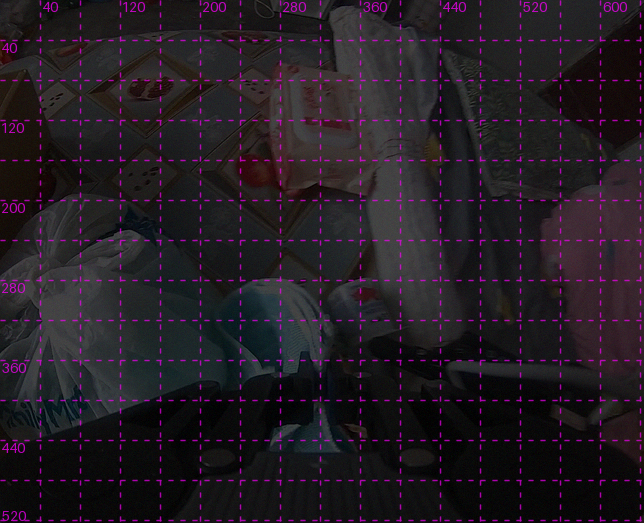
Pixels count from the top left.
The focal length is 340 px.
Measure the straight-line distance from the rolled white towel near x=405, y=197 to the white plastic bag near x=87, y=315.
approx. 32.3 cm
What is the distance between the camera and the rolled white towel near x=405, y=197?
approx. 36.4 cm
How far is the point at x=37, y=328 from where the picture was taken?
approx. 16.5 cm
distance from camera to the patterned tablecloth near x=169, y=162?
approx. 34.4 cm
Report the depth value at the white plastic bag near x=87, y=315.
approx. 17.0 cm
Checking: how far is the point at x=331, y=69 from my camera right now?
approx. 49.3 cm
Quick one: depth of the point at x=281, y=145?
approx. 35.5 cm
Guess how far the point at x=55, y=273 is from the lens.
approx. 17.2 cm
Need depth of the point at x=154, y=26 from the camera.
approx. 99.2 cm
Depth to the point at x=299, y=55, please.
approx. 48.0 cm
